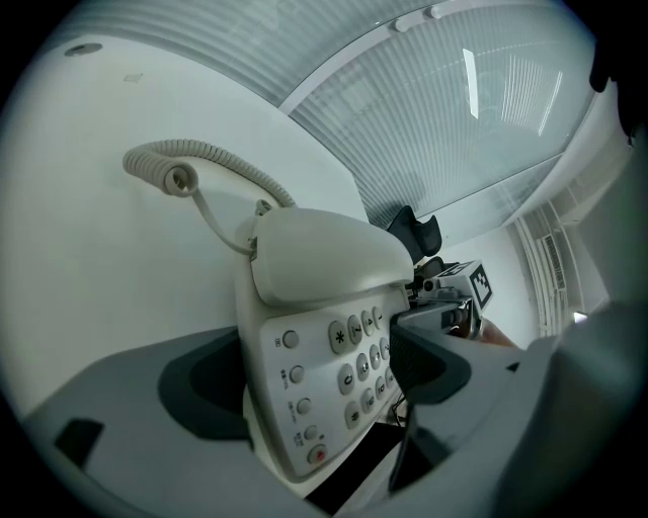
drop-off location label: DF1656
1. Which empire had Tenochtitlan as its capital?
The Aztec Empire
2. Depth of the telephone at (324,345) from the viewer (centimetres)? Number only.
9.5
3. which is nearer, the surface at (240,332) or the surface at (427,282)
surface at (240,332)
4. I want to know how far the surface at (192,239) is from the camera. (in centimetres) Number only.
9.4
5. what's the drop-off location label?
The drop-off location label is DF1656.
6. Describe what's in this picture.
A fisheye view from a gripper shows a white push-button object with a coiled cord between the gray and black jaws, with a white surface and ribbed translucent panels around it.
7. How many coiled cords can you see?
There is one coiled cord.
